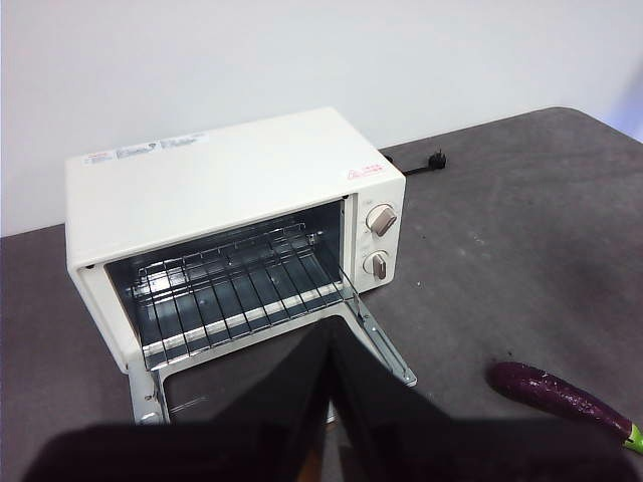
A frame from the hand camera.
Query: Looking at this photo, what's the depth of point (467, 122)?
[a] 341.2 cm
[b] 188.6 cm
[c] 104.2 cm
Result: c
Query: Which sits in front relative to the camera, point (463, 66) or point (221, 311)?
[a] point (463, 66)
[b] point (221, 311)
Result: b
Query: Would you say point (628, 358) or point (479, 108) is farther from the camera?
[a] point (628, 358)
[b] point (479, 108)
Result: b
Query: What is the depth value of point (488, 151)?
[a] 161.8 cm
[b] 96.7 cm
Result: b
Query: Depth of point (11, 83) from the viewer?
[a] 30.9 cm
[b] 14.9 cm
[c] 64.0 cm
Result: c
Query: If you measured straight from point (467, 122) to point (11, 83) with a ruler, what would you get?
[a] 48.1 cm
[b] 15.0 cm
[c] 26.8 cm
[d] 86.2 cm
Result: d
